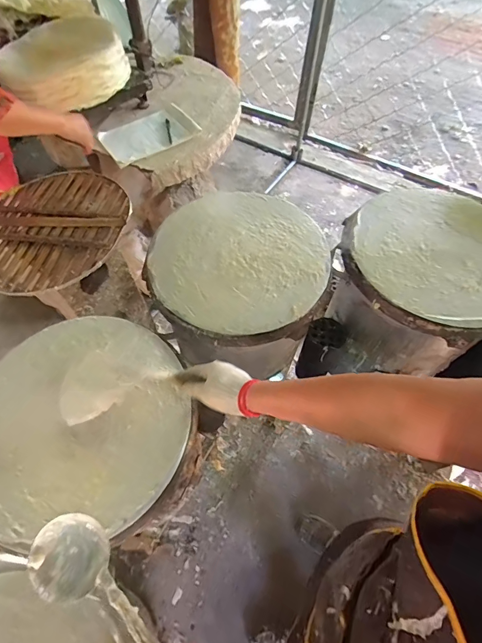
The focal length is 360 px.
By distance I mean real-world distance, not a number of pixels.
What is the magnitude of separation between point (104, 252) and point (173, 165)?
443mm

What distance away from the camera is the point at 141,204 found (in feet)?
4.781

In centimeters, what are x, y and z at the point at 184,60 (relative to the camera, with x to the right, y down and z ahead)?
(-23.7, -109.1, 146.3)

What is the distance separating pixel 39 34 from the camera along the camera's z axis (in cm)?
112.0

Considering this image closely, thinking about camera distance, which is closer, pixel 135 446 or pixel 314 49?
pixel 135 446

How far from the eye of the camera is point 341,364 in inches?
44.89

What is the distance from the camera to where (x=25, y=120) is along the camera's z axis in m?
0.835

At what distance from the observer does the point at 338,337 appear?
1.019 meters

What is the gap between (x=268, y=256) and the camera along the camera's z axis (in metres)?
0.782

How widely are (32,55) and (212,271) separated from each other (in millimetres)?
1054

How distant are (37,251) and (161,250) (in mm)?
302

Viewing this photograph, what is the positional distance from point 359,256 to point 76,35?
1179 millimetres

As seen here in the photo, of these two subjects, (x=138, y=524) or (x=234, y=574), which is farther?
(x=234, y=574)

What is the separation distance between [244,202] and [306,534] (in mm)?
1091

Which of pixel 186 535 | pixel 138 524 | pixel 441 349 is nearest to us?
pixel 138 524

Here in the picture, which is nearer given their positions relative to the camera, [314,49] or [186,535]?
[186,535]

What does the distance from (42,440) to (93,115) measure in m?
1.047

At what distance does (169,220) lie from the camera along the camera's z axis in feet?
2.719

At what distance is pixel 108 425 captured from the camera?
608 mm

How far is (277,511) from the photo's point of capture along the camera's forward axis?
1.288 m

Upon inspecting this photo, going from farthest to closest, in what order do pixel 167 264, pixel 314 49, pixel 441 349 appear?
pixel 314 49
pixel 441 349
pixel 167 264

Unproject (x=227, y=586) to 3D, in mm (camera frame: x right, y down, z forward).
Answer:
(-47, 845, 1196)

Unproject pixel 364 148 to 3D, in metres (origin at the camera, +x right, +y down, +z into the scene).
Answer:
(0.857, -1.208, 2.519)
